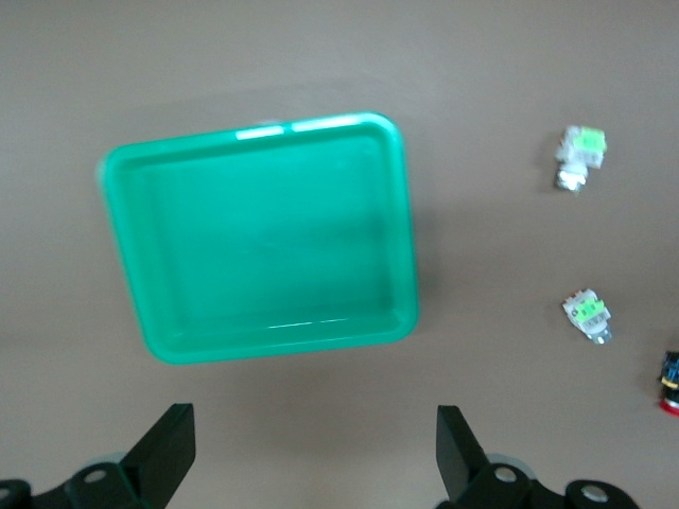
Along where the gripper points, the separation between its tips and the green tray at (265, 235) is 0.335 metres.
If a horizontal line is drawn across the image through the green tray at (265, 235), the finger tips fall below it.
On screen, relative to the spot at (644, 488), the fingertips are higher.
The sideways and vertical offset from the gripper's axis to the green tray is 0.083 metres to the left and 0.061 metres up.
